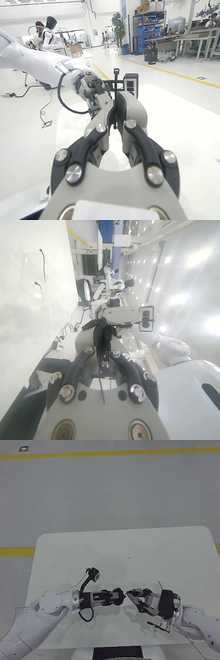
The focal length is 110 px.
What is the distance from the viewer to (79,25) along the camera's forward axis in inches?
214.18

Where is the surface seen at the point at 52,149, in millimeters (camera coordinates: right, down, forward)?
(-636, 429, 1289)

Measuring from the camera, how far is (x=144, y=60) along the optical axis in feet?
12.24

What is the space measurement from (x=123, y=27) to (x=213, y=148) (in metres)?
5.54

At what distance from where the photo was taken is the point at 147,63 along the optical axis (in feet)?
11.13

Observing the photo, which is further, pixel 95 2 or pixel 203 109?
pixel 95 2

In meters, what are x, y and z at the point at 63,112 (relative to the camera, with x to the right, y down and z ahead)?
(-0.236, 0.010, 0.561)

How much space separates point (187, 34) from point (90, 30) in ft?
16.35

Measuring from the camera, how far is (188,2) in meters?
3.09

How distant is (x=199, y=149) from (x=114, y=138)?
0.25 metres

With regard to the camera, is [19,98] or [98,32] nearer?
[19,98]

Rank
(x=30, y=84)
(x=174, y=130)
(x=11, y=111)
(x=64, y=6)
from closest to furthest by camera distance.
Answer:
(x=174, y=130) < (x=11, y=111) < (x=30, y=84) < (x=64, y=6)

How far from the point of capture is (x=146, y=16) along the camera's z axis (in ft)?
11.94

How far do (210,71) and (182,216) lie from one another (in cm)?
324.5

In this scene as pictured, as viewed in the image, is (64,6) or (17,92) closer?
(17,92)

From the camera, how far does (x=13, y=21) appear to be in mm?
4831

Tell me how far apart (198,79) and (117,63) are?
263.7 centimetres

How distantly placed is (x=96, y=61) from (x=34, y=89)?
105.79 inches

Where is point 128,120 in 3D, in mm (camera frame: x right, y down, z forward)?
(16, 8, 90)

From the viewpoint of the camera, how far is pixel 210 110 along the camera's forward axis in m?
1.32

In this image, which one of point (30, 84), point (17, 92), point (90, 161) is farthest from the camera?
point (30, 84)

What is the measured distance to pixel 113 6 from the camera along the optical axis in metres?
5.28

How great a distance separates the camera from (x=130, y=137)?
0.09 m
